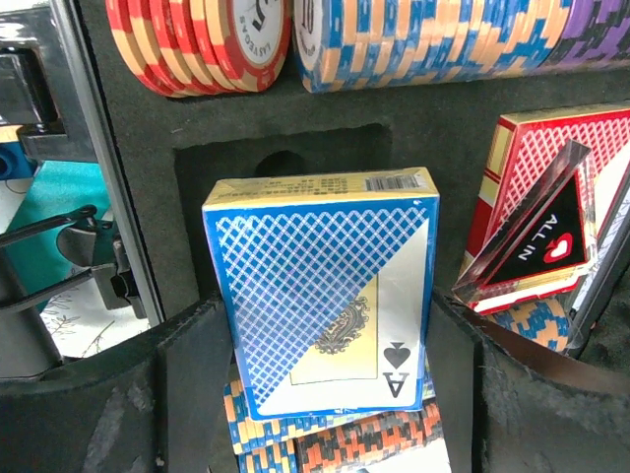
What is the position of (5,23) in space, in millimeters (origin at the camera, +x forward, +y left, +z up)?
(97, 69, 48)

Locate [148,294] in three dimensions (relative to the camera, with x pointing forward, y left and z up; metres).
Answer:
(0.139, 0.054, -0.019)

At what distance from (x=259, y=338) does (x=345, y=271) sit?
38 mm

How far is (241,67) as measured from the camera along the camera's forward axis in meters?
0.10

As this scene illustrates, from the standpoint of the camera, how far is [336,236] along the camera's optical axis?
0.12 metres

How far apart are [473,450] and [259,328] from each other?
0.07 meters

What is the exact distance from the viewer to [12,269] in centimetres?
14.4

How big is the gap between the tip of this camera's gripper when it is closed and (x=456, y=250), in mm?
59

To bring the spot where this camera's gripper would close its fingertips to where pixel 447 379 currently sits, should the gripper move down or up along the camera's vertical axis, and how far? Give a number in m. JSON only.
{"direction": "down", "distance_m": 0.018}

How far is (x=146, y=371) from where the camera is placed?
0.259 feet

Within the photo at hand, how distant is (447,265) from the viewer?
0.17 m

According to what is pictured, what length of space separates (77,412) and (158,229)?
75 mm

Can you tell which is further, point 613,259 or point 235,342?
point 613,259

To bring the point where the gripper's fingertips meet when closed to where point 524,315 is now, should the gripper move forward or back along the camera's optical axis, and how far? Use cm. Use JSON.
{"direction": "forward", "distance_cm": 6.0}

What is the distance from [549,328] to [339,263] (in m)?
0.15

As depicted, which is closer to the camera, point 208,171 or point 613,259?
point 208,171

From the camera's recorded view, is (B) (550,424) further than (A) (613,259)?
No

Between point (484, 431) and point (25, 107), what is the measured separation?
0.13 m

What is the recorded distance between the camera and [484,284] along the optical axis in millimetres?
165

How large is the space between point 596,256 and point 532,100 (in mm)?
82

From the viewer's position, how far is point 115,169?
0.12 metres

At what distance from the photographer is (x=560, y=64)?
0.408 feet

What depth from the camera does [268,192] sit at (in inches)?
4.64

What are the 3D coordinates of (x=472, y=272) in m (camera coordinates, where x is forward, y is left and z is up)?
(0.168, -0.063, -0.014)

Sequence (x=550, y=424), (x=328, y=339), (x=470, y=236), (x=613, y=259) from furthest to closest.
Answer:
(x=613, y=259) → (x=470, y=236) → (x=328, y=339) → (x=550, y=424)

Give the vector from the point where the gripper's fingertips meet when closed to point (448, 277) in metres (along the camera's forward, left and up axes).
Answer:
(0.029, -0.052, 0.003)

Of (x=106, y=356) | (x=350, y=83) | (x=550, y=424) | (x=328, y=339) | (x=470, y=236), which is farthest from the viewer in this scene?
(x=470, y=236)
